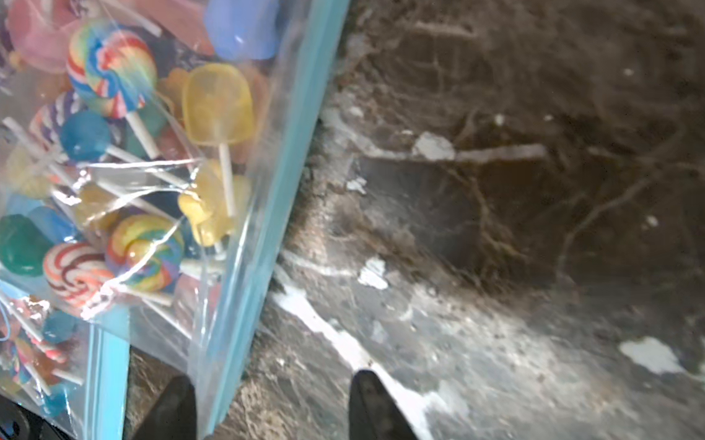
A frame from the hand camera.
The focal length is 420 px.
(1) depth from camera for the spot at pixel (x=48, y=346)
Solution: Approximately 18.6 centimeters.
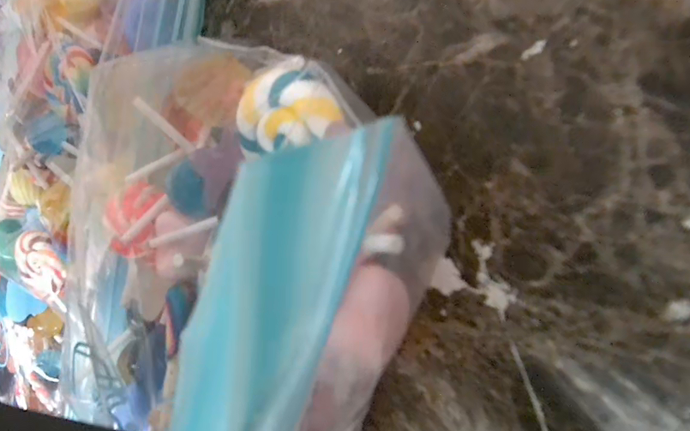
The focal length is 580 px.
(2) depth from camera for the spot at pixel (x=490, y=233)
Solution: Approximately 12.1 centimeters.
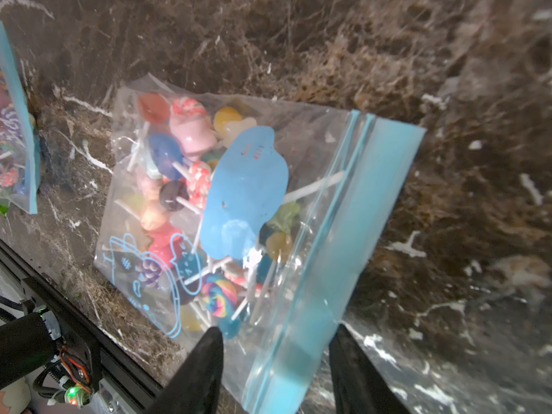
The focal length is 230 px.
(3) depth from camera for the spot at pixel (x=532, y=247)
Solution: Approximately 7.8 centimeters.
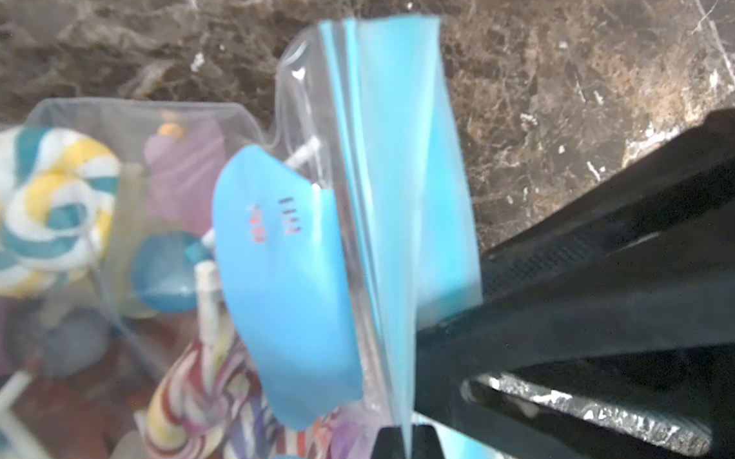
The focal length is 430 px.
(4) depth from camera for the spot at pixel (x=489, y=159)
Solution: Approximately 14.3 centimeters.
